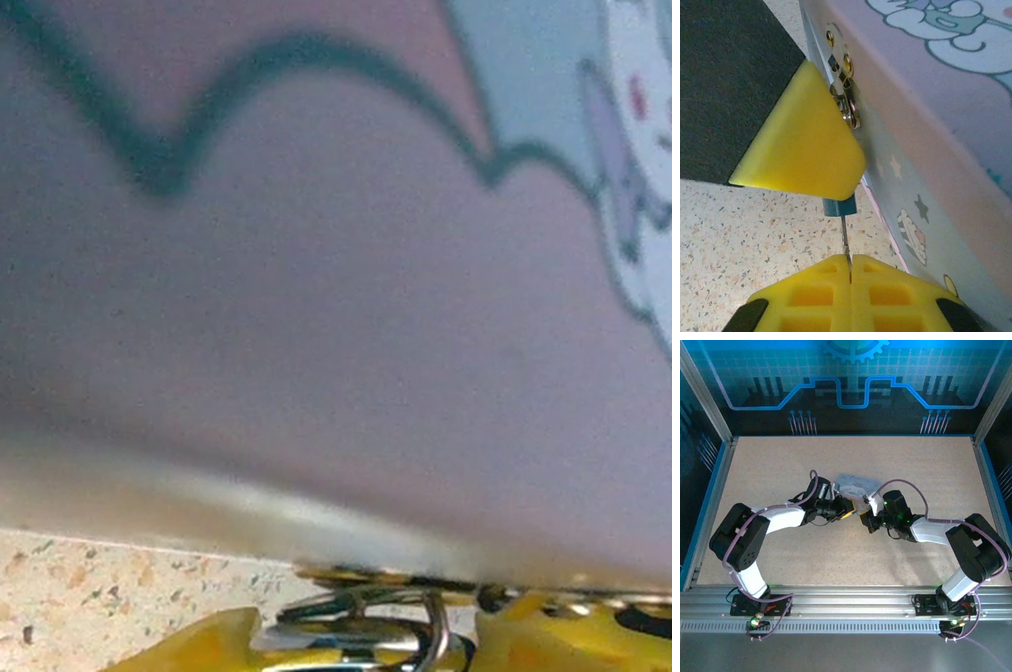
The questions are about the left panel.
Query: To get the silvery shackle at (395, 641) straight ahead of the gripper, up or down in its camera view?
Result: up
